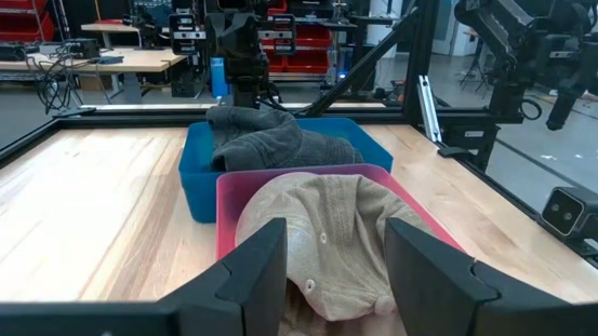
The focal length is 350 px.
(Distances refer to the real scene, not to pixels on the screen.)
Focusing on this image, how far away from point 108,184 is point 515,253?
1.724ft

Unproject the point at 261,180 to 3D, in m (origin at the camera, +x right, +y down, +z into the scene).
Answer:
(-0.040, 0.014, 0.370)

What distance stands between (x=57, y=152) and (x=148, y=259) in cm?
36.7

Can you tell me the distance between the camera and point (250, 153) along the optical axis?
398 mm

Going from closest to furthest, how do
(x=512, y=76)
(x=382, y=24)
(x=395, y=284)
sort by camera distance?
(x=395, y=284) < (x=512, y=76) < (x=382, y=24)

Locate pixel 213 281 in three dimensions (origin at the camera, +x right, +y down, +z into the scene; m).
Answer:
(-0.016, 0.022, 0.067)

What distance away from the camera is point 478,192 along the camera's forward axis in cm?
50.2

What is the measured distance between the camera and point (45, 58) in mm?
1894

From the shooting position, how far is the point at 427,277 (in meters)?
0.074

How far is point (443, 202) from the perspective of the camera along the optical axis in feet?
1.558

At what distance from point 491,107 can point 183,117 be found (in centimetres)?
72.4

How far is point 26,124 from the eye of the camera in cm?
296.2

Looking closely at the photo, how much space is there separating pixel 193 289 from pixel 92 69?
2.128 m

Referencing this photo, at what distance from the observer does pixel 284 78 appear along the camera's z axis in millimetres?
4871

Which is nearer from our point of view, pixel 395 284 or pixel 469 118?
pixel 395 284

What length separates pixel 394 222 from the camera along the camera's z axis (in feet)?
0.325

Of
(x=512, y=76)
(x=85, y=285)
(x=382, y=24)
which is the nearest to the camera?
(x=85, y=285)

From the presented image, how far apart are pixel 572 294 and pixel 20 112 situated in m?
4.051

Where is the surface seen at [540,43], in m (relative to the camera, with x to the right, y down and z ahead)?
(0.454, -0.234, 0.649)

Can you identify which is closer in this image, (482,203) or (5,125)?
(482,203)

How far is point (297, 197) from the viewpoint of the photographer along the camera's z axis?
279 millimetres

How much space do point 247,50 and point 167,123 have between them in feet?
1.017

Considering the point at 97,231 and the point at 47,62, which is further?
the point at 47,62
